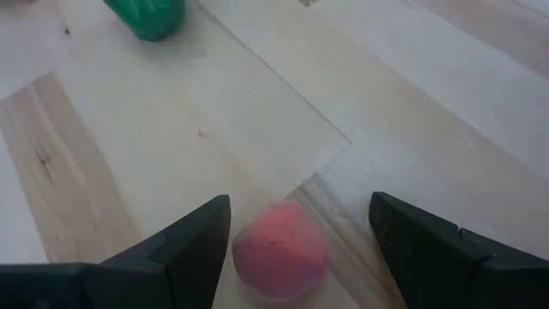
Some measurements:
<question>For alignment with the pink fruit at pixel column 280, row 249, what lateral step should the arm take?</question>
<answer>left: 9 millimeters</answer>
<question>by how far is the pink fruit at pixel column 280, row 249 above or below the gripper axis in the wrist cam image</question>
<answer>down: 4 millimeters</answer>
